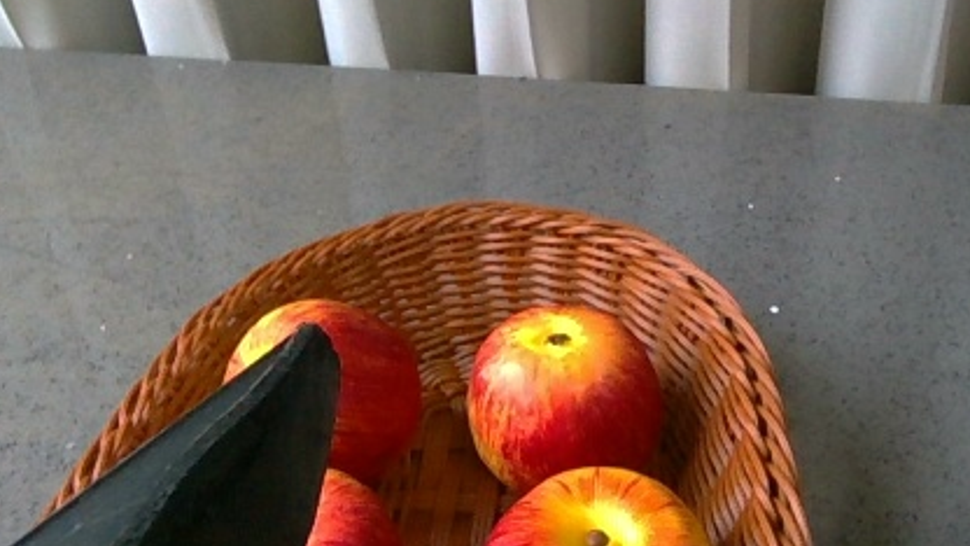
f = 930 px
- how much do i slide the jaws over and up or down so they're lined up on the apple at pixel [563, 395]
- Left 2.9 cm; down 16.1 cm.
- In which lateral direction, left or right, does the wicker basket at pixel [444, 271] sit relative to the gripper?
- Left.
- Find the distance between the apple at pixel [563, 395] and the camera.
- ~32.1 cm.
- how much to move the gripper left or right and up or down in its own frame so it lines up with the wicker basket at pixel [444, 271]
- Left 8.9 cm; down 18.7 cm.
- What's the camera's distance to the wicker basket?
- ~42.7 cm.
